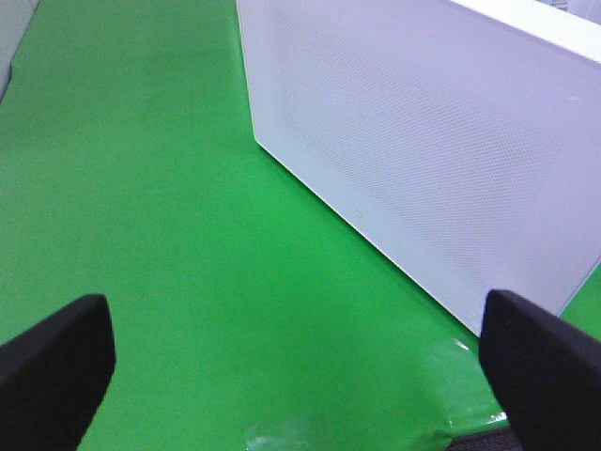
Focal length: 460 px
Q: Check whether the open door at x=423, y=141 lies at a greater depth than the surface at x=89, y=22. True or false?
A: false
